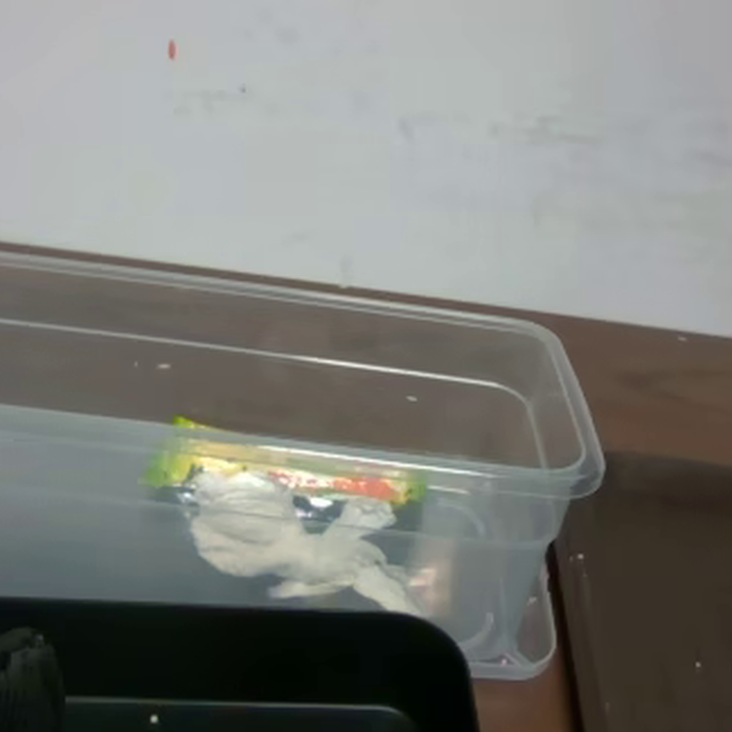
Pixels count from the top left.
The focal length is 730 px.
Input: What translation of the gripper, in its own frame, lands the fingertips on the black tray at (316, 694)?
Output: Left: 2.9 cm, down: 14.3 cm, forward: 12.5 cm.
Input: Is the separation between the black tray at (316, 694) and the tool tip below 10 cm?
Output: Nope.
